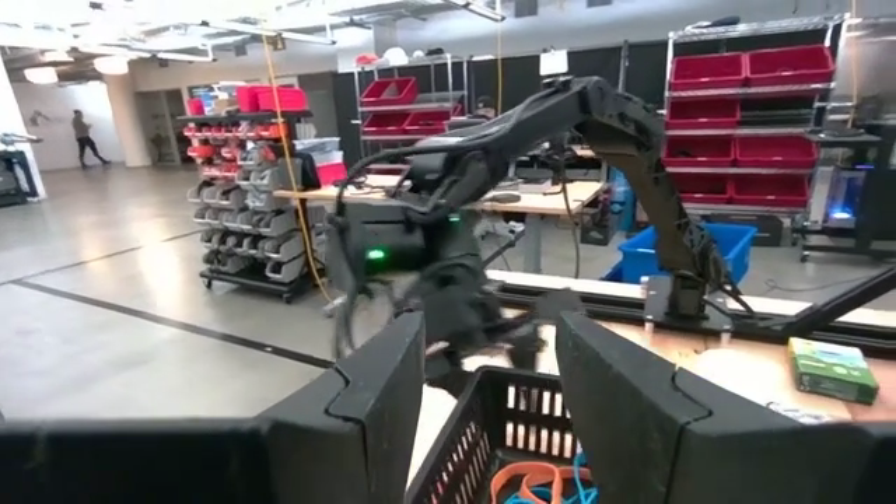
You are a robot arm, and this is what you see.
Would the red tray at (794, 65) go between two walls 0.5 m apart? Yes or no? Yes.
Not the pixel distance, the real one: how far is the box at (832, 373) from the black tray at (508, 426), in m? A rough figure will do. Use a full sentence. The black tray at (508, 426) lies at a distance from the box at (832, 373) of about 0.49 m.
